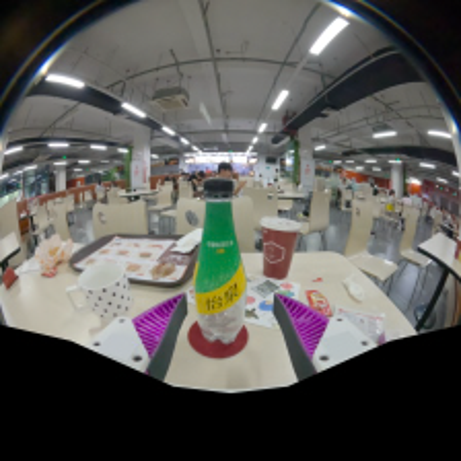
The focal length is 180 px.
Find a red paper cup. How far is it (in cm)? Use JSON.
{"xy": [278, 235], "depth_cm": 36.0}
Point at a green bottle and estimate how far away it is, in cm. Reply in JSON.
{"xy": [219, 280], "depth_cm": 14.4}
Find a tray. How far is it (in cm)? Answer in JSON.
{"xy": [95, 247], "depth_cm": 49.4}
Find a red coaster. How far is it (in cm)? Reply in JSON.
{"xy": [217, 348], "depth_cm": 20.9}
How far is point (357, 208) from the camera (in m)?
1.126
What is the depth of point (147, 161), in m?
6.346
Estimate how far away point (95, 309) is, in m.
0.199
